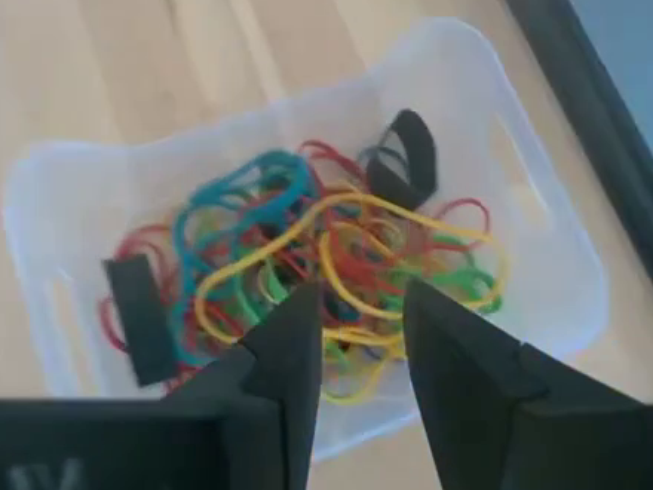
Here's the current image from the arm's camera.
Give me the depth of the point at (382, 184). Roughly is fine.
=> Around 24 centimeters.
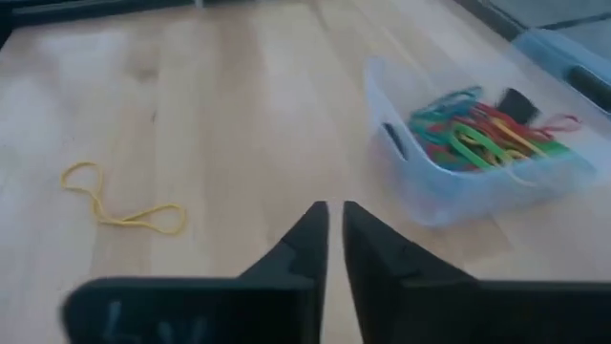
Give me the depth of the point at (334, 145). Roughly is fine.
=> Around 32 centimeters.
